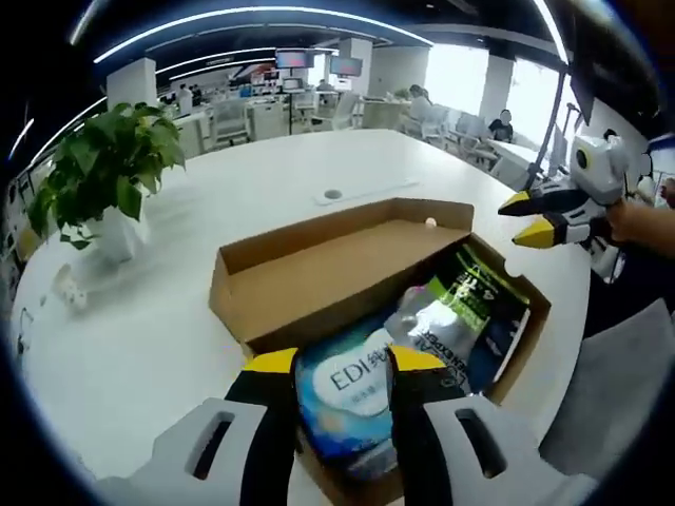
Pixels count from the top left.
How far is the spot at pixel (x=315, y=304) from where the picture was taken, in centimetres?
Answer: 17.9 centimetres
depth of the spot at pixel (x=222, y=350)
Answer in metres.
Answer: 0.213 metres
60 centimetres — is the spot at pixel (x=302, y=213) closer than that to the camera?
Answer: yep
